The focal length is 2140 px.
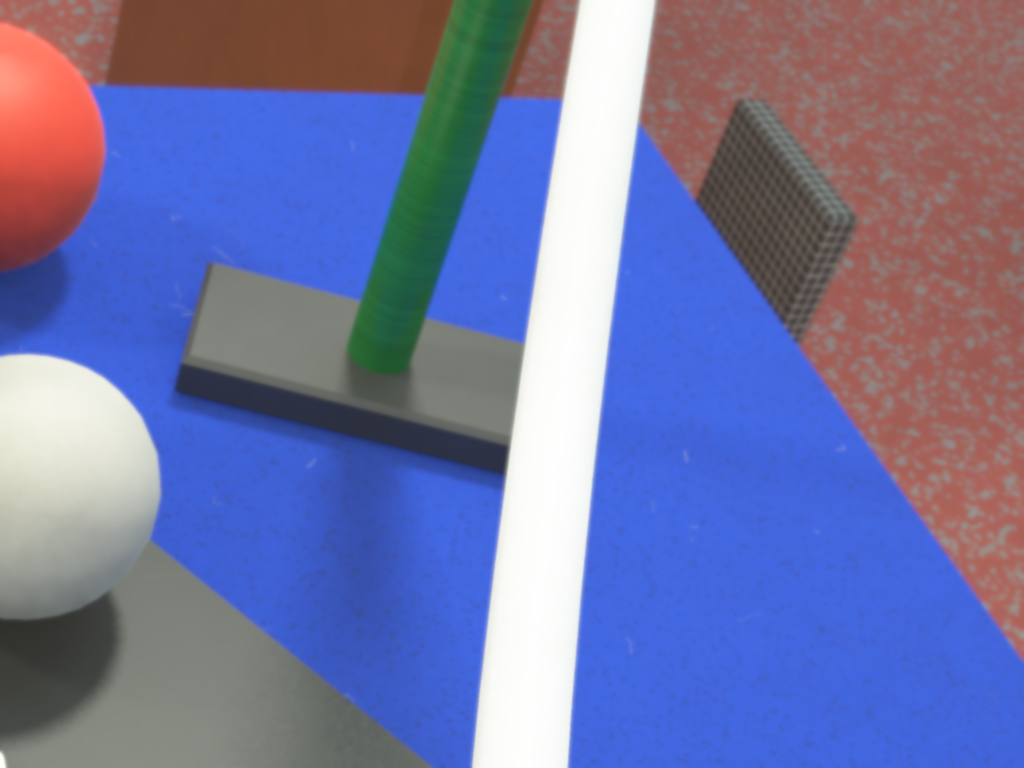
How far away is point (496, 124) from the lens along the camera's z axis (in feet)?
2.663

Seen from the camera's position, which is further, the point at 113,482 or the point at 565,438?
the point at 113,482

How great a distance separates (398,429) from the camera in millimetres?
642

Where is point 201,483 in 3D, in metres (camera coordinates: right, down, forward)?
(-0.089, 0.028, 0.611)

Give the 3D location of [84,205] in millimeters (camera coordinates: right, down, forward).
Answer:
(-128, -53, 638)

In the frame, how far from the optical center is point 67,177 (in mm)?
623

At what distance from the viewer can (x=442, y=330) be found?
67.5 cm

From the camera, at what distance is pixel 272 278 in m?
0.670

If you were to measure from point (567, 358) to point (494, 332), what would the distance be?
39.1 cm

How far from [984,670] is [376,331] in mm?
211

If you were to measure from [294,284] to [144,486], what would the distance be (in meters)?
0.153

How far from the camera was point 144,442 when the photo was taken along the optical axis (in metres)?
0.535

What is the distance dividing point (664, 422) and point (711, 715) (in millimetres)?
127

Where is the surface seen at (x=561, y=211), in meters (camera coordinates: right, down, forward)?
(0.008, -0.027, 0.335)

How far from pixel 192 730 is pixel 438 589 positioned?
9.4 cm

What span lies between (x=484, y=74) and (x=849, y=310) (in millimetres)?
1924

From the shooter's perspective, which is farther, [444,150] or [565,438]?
[444,150]

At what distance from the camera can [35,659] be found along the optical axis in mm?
543

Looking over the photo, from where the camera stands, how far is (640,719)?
59.0cm

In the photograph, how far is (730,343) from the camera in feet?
2.441

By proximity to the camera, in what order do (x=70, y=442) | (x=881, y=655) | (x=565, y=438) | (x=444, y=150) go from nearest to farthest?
(x=565, y=438) < (x=70, y=442) < (x=444, y=150) < (x=881, y=655)

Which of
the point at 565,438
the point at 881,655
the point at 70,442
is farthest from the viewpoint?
the point at 881,655
